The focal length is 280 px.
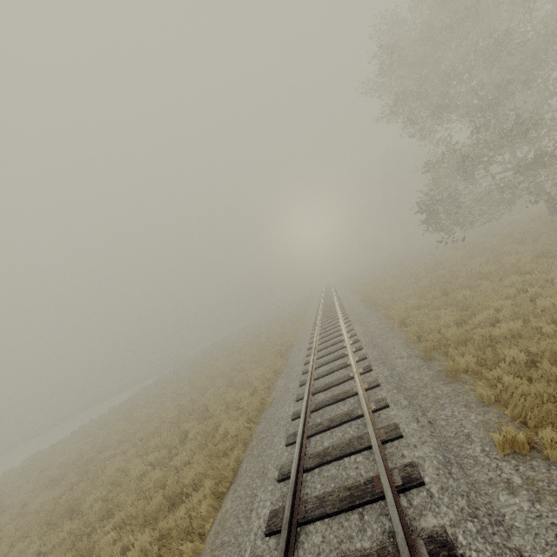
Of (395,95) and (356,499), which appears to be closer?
(356,499)

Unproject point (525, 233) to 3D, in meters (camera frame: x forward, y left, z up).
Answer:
(17.38, -15.39, 2.80)

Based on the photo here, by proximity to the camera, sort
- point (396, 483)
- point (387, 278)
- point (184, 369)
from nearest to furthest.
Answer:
point (396, 483) → point (387, 278) → point (184, 369)

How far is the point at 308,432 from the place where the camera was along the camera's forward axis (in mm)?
6340

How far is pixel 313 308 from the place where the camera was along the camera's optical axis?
3102 centimetres

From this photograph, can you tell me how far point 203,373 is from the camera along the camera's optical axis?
23.1m

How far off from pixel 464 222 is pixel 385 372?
14974mm

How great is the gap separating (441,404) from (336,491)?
8.87ft

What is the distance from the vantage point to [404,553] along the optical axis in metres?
2.90

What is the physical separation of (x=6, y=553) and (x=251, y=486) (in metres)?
10.0

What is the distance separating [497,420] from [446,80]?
16448 millimetres

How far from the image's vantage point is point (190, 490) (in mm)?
7289

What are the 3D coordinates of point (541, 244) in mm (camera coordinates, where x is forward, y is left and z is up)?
(13141, -12422, 1581)

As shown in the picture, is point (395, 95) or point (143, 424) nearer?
point (395, 95)

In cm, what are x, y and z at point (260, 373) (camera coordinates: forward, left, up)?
(1456, 93, -498)

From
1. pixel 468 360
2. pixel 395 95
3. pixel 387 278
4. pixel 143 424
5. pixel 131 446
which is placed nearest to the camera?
pixel 468 360

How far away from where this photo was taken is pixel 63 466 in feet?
50.5

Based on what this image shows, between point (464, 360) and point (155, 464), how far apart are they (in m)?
10.7

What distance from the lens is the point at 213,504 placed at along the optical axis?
6.11 metres

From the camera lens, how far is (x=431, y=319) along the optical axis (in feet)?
37.5

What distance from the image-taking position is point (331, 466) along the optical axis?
16.5 ft

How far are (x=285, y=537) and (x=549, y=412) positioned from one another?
15.0ft
